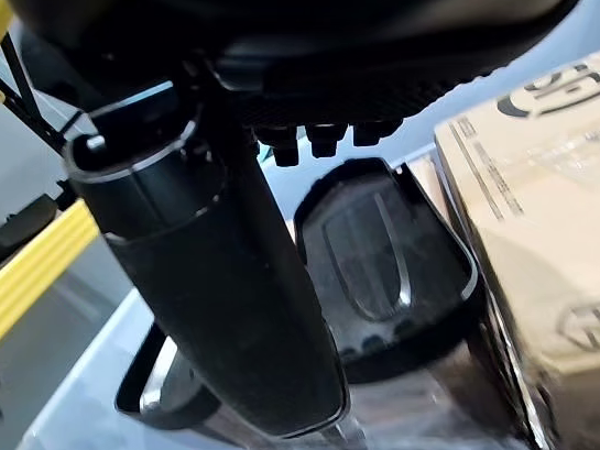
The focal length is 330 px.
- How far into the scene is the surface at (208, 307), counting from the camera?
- 64 mm.
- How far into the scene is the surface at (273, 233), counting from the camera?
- 67 mm.
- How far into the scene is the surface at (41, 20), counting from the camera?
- 43 mm.
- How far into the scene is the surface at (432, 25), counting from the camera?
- 49 mm.
